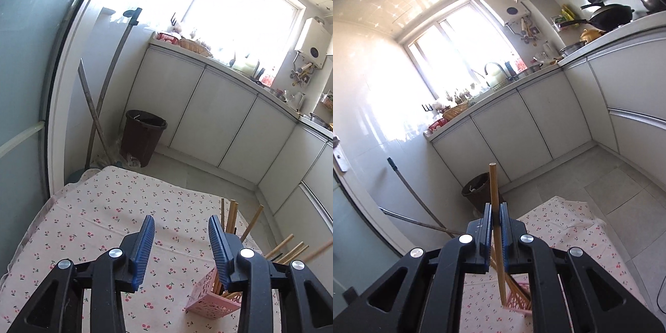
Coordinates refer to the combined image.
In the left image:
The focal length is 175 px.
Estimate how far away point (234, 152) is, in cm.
126.2
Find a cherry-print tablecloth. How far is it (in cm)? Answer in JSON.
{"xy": [115, 219], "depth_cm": 38.4}
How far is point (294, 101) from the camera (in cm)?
133.0
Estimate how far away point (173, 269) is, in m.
0.34
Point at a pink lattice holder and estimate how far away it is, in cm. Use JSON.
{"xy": [213, 302], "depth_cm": 23.6}
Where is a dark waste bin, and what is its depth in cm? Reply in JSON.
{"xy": [143, 140], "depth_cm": 94.0}
